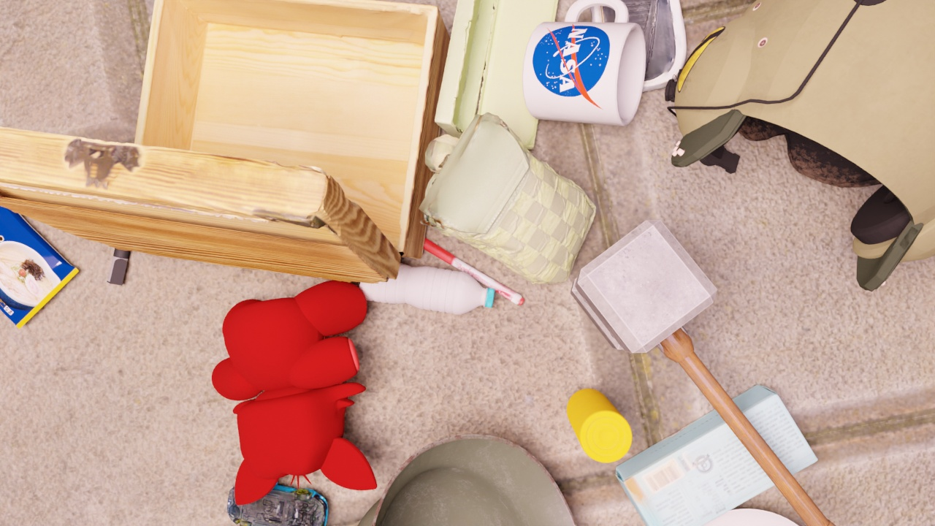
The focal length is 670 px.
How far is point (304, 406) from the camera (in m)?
0.584
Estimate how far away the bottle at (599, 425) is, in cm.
61.6
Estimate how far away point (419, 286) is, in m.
0.655
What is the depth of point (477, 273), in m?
0.685
